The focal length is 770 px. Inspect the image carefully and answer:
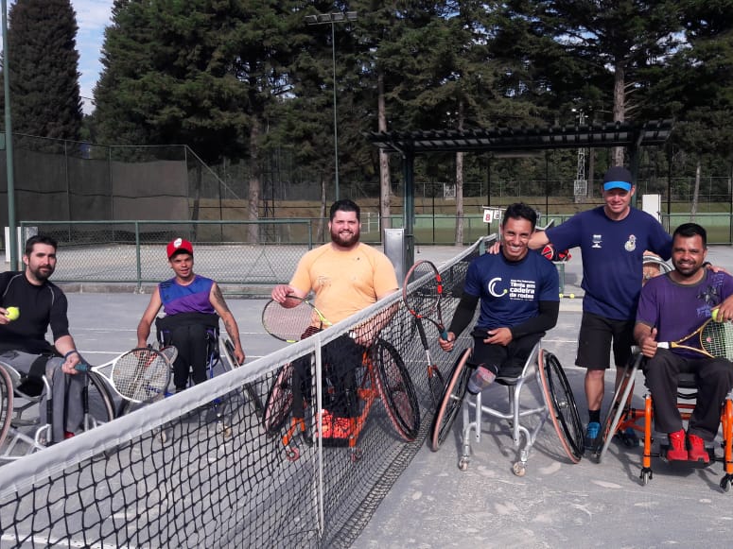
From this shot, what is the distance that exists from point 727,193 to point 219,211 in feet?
103

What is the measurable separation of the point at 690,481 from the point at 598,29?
3357cm

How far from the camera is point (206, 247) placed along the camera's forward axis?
28.2 metres

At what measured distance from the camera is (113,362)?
15.8ft

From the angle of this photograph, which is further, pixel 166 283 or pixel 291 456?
pixel 166 283

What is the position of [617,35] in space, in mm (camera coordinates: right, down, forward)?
(11188, -10688, 33873)

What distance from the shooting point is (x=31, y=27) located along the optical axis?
51128 mm

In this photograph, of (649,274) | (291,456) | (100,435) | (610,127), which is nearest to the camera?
(100,435)

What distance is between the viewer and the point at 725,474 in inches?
166

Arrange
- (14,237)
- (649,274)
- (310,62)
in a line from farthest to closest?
(310,62)
(14,237)
(649,274)

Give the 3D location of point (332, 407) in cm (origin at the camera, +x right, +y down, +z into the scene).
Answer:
(-18, 73, 422)

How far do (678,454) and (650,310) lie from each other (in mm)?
842

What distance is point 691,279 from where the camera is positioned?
4.54 meters

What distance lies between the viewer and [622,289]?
479cm

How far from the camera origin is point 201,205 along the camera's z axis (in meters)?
37.6

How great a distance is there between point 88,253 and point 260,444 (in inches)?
948

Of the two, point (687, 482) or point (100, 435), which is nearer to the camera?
point (100, 435)

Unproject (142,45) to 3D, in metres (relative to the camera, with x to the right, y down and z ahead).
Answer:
(-11.71, -11.99, 41.19)

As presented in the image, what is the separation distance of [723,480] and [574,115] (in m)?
35.1

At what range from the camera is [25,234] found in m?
15.5

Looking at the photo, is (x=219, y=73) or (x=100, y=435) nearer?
(x=100, y=435)

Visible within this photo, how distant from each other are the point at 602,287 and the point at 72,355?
3.33 meters

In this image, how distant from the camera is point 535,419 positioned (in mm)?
5949
